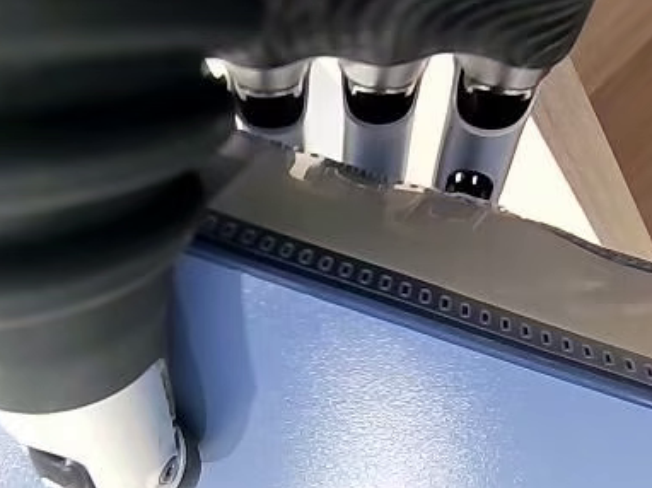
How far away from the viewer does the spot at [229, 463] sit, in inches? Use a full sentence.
Relative to the camera, the spot at [229, 463] sits at a depth of 4.9 inches.

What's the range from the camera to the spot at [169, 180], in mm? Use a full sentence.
The distance between the lens and the spot at [169, 180] is 71 millimetres.

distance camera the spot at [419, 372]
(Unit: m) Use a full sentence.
From the lens, the spot at [419, 372] is about 0.105 metres away.

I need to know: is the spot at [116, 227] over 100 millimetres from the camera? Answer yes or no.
no

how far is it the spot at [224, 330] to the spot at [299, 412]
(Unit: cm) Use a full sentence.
The estimated distance from the spot at [299, 412] to the spot at [224, 330] is 2.6 centimetres.

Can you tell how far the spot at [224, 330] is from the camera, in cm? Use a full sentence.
Relative to the camera, the spot at [224, 330] sits at a depth of 9.9 centimetres.

